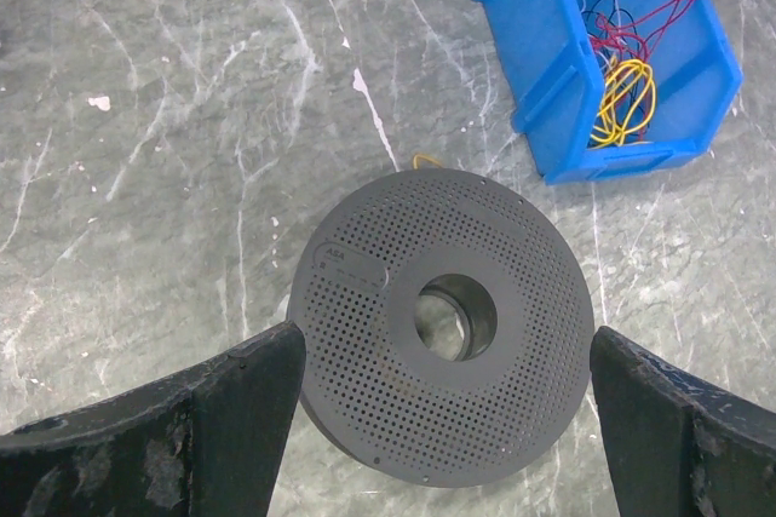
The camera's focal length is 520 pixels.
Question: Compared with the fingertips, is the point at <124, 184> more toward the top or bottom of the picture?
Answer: Top.

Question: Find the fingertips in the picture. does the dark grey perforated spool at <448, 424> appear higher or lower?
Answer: Lower.

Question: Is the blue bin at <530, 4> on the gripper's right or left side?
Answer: right

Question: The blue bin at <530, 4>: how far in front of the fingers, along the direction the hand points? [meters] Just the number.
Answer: 0.344

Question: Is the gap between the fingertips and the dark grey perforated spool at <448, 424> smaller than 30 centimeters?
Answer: Yes.

